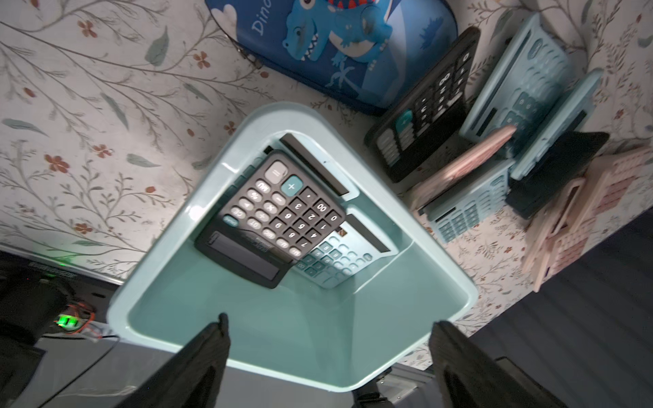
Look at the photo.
Depth reading at the dinosaur pencil case near (336,52)? [meters]

0.205 metres

how far away is the spot at pixel (67,65) from the camera in this shot
[meters]

0.202 metres

Range to the spot at pixel (337,372)? [meters]

0.297 metres

Is it more than 0.3 metres from the camera to the spot at pixel (181,44)? True or false?

false

How far does the spot at pixel (566,74) lie from the point of view of this shot? [meters]

0.281 metres

Who's closer to the camera, the spot at pixel (318,256) or the spot at pixel (83,148)?

the spot at pixel (83,148)

